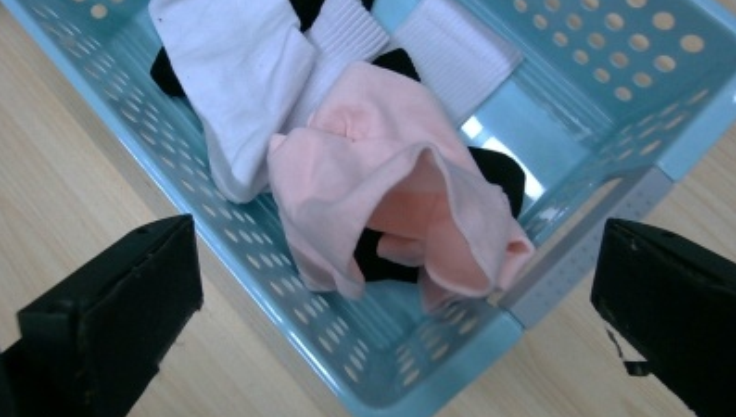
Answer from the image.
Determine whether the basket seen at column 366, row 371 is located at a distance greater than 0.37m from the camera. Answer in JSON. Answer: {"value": false}
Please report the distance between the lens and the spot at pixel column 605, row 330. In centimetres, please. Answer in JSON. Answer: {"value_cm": 22.3}
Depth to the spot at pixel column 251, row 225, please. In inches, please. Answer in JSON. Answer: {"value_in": 8.2}
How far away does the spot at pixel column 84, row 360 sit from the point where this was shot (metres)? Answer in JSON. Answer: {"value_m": 0.054}
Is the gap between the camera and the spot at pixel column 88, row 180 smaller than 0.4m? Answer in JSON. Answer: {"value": true}
